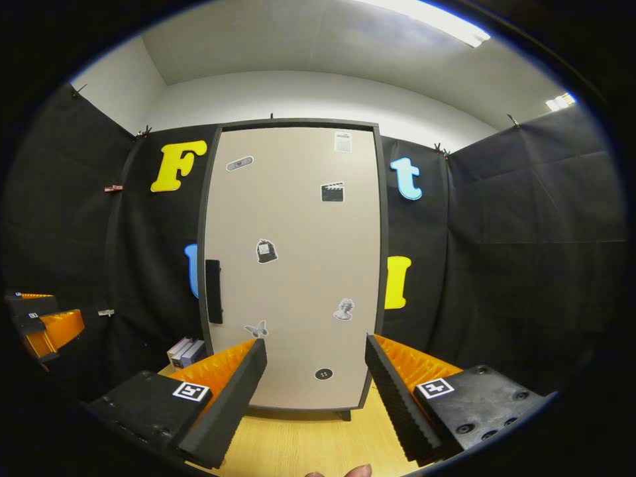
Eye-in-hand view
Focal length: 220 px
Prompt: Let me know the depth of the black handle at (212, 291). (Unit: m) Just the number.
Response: 0.342

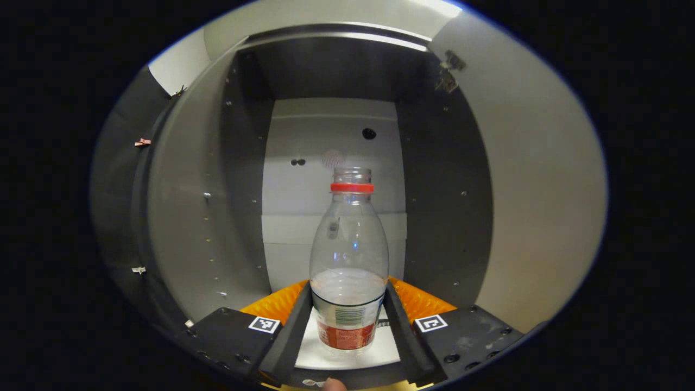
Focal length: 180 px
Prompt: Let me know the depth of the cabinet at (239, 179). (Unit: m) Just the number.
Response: 0.268

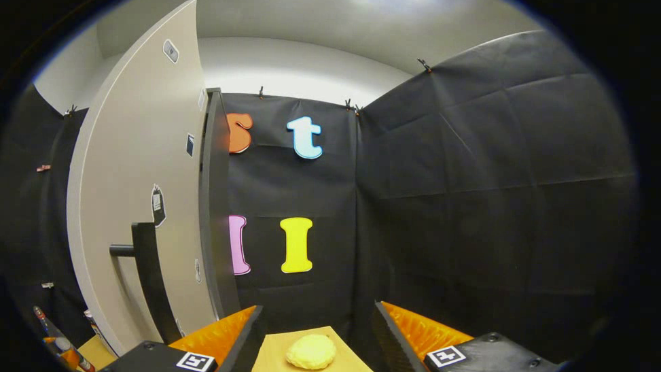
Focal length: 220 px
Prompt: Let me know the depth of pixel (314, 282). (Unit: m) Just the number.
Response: 0.924

